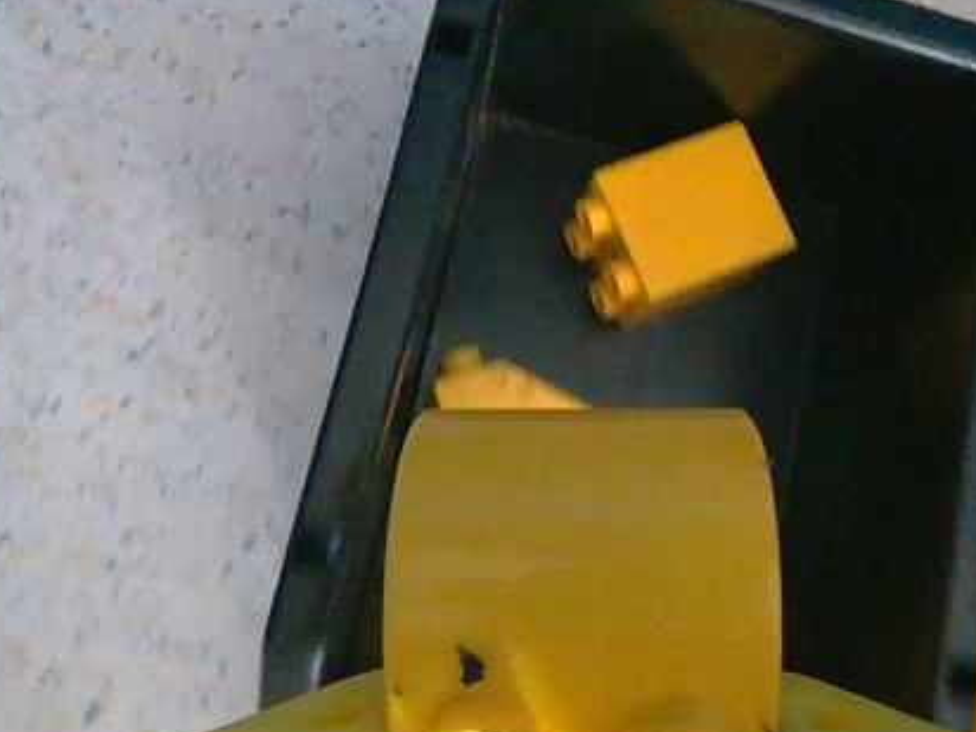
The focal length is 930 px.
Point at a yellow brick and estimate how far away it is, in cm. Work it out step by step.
Pixel: (681, 216)
Opposite edges: (585, 260), (768, 181)
Size in the image = √((768 − 585)² + (260 − 181)²) = 199 px
Actual size ≈ 4.8 cm
Distance from the camera = focal length × actual size / size in the image = 930 × 4.8 / 199 = 22.4 cm
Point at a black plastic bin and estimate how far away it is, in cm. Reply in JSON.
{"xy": [598, 34], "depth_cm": 19.1}
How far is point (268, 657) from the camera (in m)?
0.142
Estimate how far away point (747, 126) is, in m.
0.216
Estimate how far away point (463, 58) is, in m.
0.159
